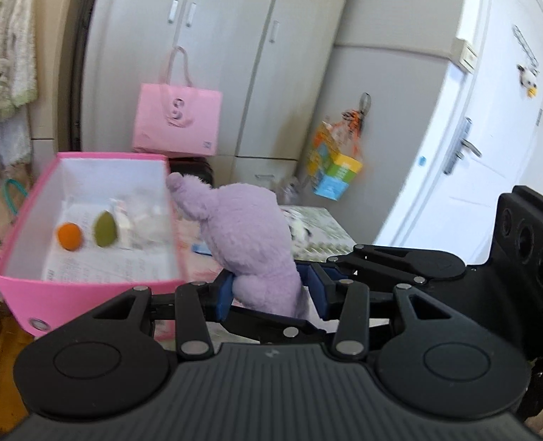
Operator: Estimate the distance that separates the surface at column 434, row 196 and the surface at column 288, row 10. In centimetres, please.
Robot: around 96.6 cm
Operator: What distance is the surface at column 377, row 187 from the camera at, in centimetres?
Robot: around 87.9 cm
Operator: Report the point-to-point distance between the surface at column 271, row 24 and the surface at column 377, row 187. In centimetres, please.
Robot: around 79.0 cm
